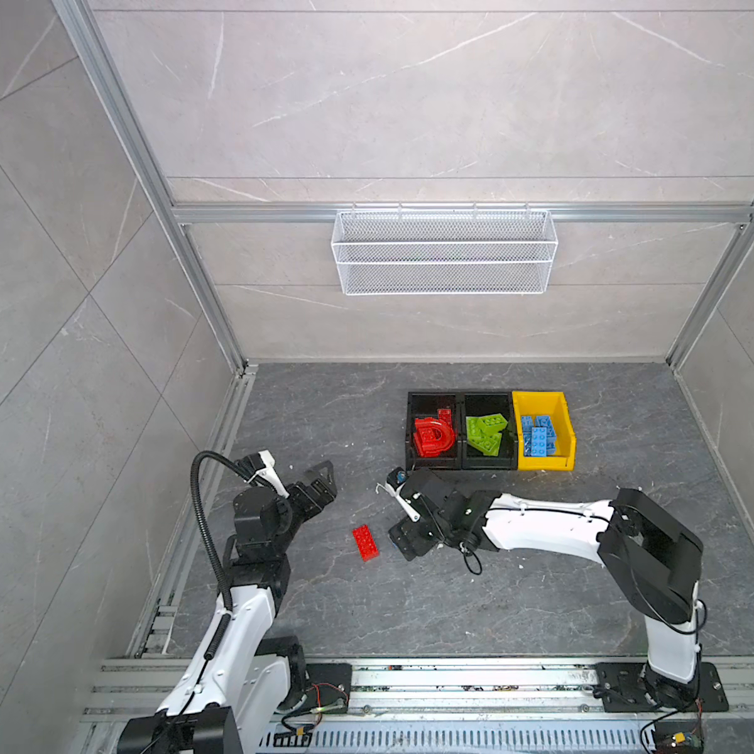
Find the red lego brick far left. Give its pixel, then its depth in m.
(366, 544), 0.894 m
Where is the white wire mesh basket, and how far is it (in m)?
(508, 255), 0.903 m
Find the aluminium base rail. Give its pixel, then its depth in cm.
(412, 695), 74.8 cm
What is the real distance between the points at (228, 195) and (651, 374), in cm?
109.3
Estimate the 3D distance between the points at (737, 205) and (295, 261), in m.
0.950
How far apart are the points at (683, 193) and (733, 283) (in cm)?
26.7
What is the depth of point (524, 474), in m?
1.008
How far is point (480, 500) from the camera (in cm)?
66.9
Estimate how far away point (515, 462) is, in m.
0.990
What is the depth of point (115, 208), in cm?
81.9
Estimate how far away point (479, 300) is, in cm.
112.2
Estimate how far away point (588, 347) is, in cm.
124.4
